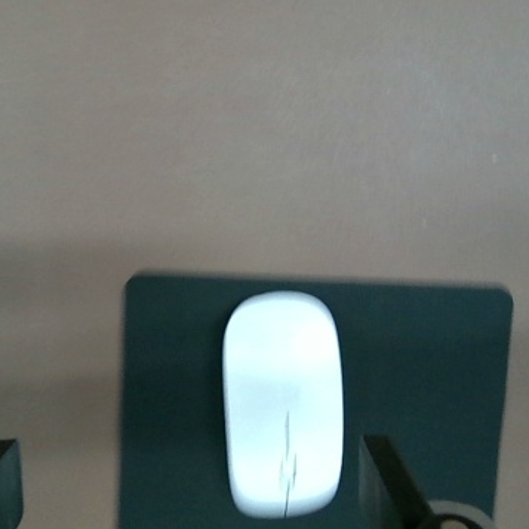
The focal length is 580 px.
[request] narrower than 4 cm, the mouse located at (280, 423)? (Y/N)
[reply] N.
